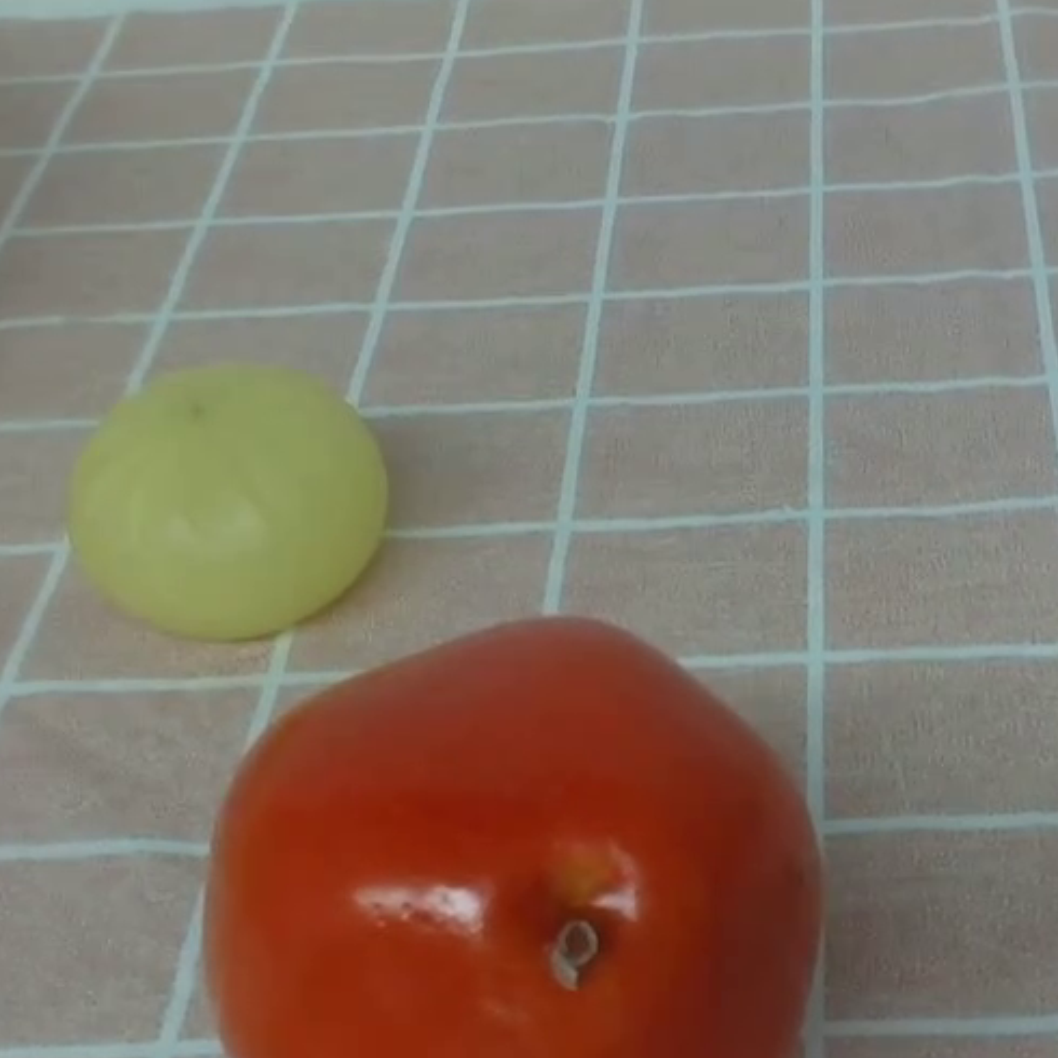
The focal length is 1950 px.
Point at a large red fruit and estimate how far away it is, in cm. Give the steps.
Location: (517, 841)
Endpoints: (225, 1040), (806, 812)
Span in the image = √((806 - 225)² + (1040 - 812)²) = 624 px
Physical span ≈ 7.7 cm
Depth = focal length · physical span / span in the image = 1950 · 7.7 / 624 = 24.1 cm
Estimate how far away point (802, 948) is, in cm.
25.0
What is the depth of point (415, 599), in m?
0.365
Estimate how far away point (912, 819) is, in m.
0.316
